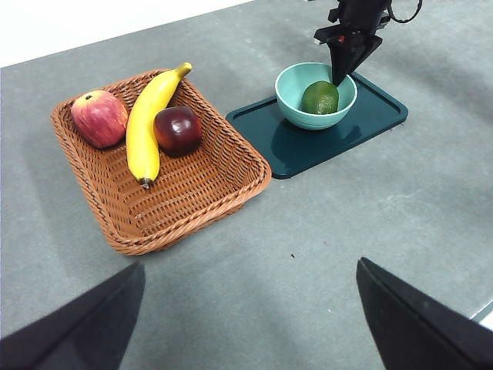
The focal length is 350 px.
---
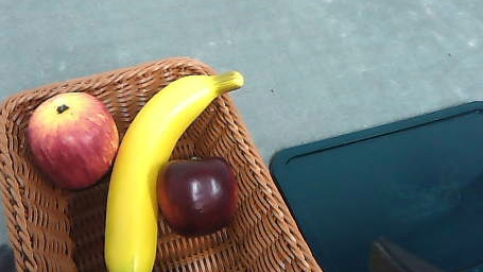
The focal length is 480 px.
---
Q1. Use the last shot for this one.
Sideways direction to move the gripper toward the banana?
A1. Left

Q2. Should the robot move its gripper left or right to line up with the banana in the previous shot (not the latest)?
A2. Left

